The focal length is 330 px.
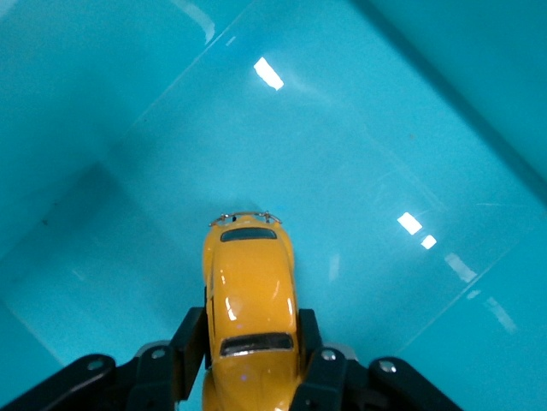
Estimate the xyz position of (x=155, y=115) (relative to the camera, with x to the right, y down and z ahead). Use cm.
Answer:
(-7.5, -5.7, 20.6)

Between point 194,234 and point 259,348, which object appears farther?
point 194,234

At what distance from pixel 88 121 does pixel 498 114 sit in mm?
228

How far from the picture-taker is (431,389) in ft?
0.318

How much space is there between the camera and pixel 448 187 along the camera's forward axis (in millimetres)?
202

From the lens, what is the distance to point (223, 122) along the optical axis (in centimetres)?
20.5

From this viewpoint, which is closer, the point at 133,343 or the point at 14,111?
the point at 14,111

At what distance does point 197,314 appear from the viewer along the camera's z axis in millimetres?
148

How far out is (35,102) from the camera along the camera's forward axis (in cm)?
14.1

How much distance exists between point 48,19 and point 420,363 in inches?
9.40

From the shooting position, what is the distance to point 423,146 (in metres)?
0.202

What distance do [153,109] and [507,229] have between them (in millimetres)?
231

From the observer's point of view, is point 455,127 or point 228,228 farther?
point 455,127

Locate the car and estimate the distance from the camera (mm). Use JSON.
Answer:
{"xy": [249, 291], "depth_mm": 138}

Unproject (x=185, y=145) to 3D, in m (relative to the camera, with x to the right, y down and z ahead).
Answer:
(-0.057, -0.038, 0.206)

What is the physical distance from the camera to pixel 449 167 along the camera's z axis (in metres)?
0.201

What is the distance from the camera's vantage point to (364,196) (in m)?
0.204

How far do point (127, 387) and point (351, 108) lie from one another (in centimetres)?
18.0
